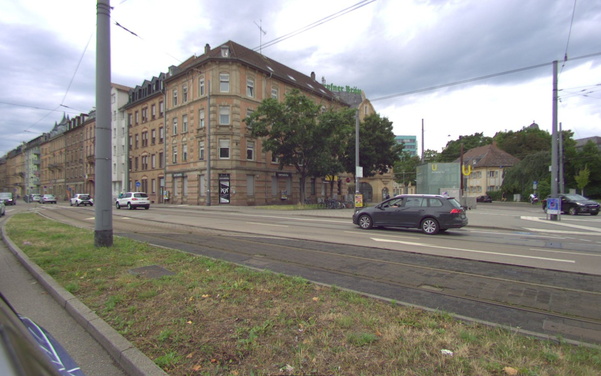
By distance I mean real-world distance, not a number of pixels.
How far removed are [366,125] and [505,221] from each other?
2431 centimetres

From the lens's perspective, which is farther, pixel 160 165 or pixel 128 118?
pixel 128 118

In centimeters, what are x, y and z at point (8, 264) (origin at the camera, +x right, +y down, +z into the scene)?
(-615, 161, 669)

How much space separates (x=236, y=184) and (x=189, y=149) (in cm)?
761

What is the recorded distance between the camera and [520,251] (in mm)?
8076

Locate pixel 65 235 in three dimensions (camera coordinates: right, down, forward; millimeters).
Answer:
(-7410, 1529, 10046)

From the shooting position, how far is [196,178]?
115 ft

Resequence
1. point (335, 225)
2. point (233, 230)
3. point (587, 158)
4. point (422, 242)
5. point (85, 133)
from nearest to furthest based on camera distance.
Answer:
point (422, 242) → point (233, 230) → point (335, 225) → point (587, 158) → point (85, 133)

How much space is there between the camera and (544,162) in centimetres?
5546

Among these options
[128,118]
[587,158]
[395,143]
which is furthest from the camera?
[587,158]

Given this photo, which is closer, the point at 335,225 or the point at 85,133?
the point at 335,225

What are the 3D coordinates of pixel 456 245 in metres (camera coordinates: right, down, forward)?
(4.64, 1.65, 9.02)

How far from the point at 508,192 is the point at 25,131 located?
234 feet

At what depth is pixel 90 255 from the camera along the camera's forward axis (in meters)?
6.77

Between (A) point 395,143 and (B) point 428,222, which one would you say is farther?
(A) point 395,143

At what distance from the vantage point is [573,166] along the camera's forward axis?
165 feet

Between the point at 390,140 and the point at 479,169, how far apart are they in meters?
43.0

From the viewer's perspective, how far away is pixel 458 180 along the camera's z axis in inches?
1092

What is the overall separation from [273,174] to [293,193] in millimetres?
4238

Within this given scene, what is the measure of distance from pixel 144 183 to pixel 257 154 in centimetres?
1906

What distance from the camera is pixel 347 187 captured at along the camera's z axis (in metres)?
52.1

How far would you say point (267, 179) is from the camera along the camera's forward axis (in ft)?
123

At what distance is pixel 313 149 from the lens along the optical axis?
96.2 feet
